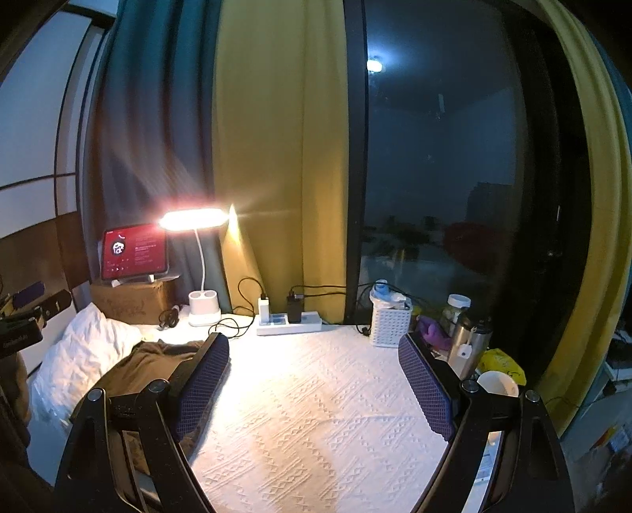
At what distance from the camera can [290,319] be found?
667mm

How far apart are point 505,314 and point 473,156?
49.3cm

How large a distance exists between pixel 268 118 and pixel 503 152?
693 millimetres

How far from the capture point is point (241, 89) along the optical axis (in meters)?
0.42

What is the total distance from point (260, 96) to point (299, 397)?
0.65 metres

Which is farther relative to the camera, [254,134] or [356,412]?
[254,134]

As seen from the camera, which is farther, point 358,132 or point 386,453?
point 358,132

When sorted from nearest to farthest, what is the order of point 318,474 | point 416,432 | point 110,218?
point 318,474 → point 416,432 → point 110,218

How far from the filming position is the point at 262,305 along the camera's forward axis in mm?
652

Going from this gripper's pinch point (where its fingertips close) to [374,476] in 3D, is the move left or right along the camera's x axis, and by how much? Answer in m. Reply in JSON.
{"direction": "right", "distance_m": 0.095}

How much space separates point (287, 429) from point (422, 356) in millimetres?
384

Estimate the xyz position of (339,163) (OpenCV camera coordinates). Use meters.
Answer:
(0.054, -0.228, 0.480)

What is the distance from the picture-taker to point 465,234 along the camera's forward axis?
0.61m

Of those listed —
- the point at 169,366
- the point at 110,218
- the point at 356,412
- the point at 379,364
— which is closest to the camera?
the point at 356,412

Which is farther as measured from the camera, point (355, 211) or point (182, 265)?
point (182, 265)

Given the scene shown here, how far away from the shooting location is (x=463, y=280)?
64.8 cm

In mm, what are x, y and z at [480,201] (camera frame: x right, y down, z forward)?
(488, -203, 577)

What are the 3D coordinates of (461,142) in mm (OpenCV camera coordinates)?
(414, -361, 523)

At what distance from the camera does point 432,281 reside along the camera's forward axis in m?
0.66

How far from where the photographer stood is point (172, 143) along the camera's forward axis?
50.8 centimetres

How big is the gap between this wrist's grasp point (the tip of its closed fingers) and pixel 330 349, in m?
0.50

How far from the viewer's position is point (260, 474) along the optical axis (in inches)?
10.87

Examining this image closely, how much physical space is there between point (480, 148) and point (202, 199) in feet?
2.62

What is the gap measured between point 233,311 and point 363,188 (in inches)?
21.38

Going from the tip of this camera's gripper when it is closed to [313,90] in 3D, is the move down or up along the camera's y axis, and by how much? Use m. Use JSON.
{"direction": "up", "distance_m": 0.426}

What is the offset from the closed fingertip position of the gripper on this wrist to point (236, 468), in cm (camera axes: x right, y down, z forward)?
(-12.4, 27.6, 14.9)

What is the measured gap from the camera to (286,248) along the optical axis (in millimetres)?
653
